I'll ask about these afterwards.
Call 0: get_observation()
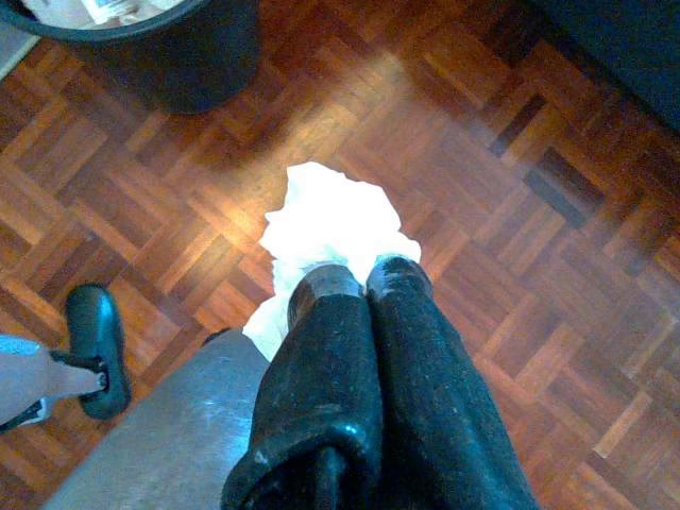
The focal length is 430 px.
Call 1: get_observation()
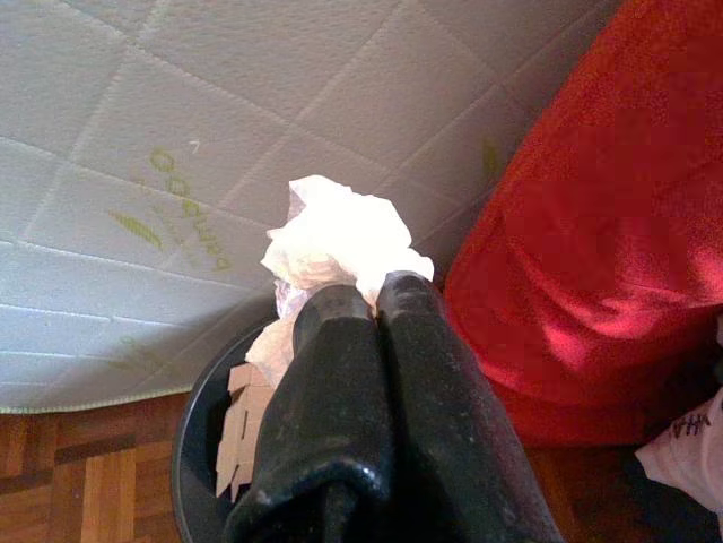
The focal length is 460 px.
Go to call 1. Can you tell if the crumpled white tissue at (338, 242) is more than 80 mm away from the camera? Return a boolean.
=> true
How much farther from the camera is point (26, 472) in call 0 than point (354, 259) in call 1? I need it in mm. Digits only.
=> 579
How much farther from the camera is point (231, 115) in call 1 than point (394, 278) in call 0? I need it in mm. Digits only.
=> 215
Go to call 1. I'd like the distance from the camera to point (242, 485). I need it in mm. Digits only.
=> 474
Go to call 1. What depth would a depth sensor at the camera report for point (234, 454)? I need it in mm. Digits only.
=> 476
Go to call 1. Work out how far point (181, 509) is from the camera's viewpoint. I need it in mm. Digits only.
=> 401
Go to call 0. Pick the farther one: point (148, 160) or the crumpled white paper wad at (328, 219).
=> point (148, 160)
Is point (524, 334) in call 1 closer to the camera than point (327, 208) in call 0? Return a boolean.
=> false
